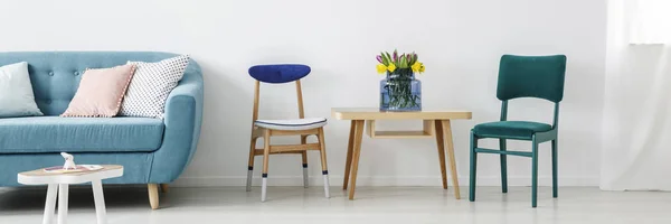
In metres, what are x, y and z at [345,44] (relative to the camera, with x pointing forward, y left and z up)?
(4.45, -0.05, 0.38)

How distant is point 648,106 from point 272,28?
210cm

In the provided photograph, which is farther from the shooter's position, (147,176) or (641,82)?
(641,82)

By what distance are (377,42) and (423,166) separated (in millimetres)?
743

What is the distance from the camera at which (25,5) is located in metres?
4.39

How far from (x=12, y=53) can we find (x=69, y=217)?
1.18 m

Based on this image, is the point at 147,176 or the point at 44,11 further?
the point at 44,11

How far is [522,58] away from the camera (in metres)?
4.19

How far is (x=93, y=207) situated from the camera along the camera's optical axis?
12.3ft

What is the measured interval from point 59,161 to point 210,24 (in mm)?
1278

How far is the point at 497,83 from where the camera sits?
4.42m

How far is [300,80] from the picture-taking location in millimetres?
4457

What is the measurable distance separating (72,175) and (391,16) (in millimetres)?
2199

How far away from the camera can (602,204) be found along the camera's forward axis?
12.6ft

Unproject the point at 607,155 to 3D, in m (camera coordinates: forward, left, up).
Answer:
(4.42, -1.51, -0.24)

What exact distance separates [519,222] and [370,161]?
1325mm

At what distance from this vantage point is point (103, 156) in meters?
3.50

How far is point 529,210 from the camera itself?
3.65 meters

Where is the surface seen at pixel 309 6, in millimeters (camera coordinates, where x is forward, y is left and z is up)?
(4438, 146, 587)

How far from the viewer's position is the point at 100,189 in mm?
2949
